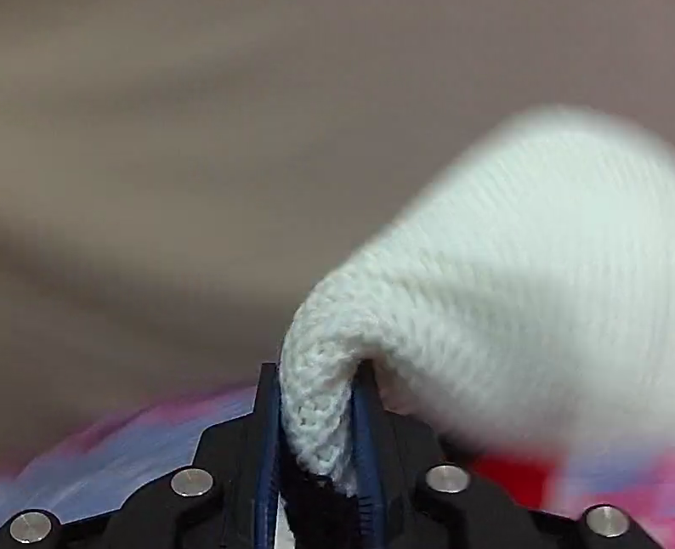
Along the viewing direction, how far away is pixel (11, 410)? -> Depth: 641 millimeters.
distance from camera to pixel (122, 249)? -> It's roughly 475 millimeters from the lens.
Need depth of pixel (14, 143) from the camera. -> About 402 millimeters.
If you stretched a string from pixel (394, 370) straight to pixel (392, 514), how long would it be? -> That's roughly 47 millimeters.
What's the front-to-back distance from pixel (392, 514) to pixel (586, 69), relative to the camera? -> Estimated 278 millimeters.
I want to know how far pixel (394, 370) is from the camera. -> It's roughly 124 millimeters from the lens.
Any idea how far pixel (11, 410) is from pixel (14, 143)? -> I get 440 millimeters.
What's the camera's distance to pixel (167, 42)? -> 360 millimeters or so.
